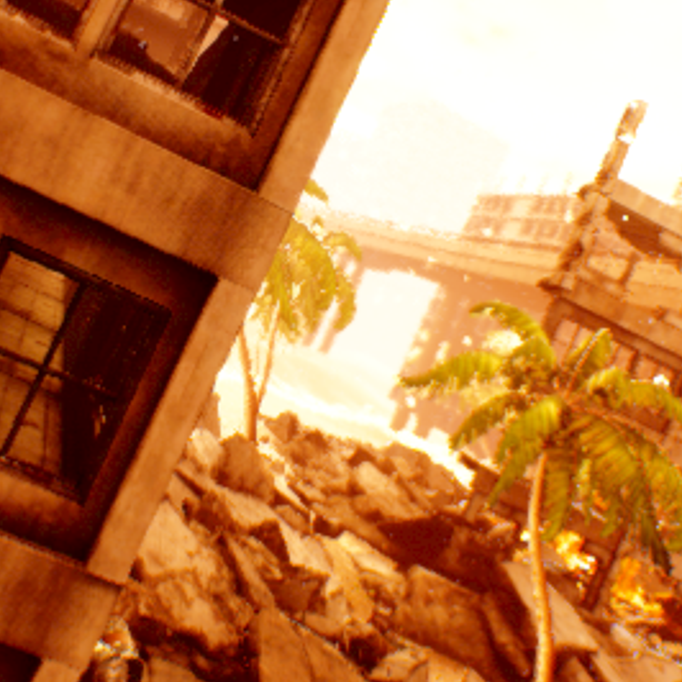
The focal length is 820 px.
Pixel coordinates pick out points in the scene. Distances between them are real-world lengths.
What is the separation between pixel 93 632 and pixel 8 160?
348cm

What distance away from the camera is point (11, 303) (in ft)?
52.4

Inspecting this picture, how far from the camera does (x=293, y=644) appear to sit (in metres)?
13.7

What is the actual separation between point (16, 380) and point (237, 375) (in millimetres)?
69730

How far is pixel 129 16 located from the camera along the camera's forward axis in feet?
80.4

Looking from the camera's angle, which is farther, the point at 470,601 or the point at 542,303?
the point at 542,303

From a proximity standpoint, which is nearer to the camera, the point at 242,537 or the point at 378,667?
the point at 378,667

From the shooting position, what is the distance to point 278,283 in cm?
2757

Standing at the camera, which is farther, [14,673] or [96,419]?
[96,419]

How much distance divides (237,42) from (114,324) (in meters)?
4.13

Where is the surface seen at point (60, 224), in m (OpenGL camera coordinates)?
(-2.07, 0.86, -5.73)

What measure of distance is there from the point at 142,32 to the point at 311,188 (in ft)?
26.7

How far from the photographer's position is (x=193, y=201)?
19.3ft

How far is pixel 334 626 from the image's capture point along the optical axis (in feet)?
50.0

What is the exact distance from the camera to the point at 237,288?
612 cm

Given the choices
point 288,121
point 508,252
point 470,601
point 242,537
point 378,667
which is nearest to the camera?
point 288,121

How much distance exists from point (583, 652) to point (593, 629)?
10.6 feet

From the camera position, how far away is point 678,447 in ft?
88.8

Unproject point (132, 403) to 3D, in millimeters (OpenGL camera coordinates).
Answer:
(-1591, -442, -6137)

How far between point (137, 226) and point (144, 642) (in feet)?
32.1

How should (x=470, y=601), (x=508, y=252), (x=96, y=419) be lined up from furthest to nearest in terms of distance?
(x=508, y=252), (x=470, y=601), (x=96, y=419)

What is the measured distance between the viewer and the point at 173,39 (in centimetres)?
2526

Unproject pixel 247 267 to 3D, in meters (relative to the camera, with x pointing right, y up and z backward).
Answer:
(-0.73, 0.57, -6.11)
